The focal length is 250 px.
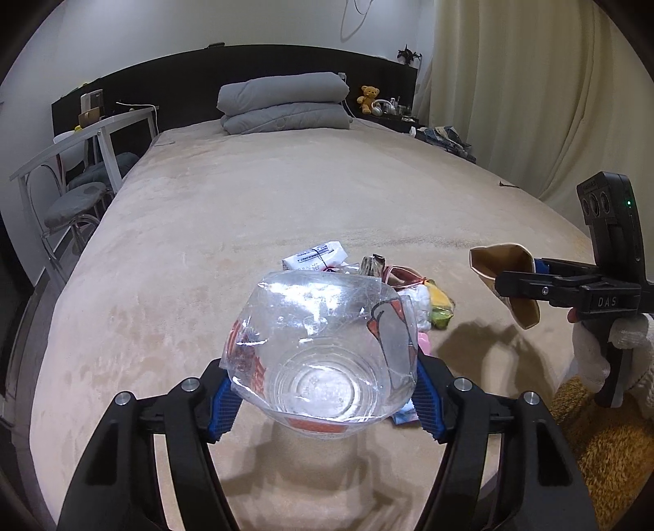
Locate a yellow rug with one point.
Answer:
[605, 449]

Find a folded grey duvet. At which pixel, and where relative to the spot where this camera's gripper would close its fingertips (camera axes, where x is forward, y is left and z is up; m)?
[281, 99], offset (0.896, 0.234, 0.901)

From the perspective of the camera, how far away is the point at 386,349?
0.082 metres

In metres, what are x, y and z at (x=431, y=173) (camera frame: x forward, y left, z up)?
(0.702, -0.321, 0.312)

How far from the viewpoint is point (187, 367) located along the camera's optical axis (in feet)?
0.645

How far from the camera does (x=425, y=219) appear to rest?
44.1 cm

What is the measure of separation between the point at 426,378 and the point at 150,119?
1906 mm

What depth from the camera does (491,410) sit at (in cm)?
6.2

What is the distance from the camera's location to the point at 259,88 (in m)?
0.967

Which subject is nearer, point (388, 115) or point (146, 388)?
point (146, 388)

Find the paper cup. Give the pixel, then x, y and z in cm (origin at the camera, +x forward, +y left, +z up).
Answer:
[499, 262], at (15.9, -12.8, 0.8)

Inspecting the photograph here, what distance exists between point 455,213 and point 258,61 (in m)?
1.722

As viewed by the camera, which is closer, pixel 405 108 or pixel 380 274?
pixel 380 274

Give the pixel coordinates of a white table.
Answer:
(82, 139)

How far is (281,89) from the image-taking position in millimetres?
995

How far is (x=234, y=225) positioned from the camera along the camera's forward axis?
36.8 centimetres

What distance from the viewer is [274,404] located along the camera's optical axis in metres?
0.070

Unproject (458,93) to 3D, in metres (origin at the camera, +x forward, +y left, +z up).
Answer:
(1.341, -0.959, 1.332)

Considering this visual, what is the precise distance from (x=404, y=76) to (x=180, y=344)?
2.529 metres

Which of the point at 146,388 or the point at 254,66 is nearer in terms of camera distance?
the point at 146,388

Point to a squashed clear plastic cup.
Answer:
(319,339)

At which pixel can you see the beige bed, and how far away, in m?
(286, 196), 0.463 m

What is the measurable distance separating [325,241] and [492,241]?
33.0cm
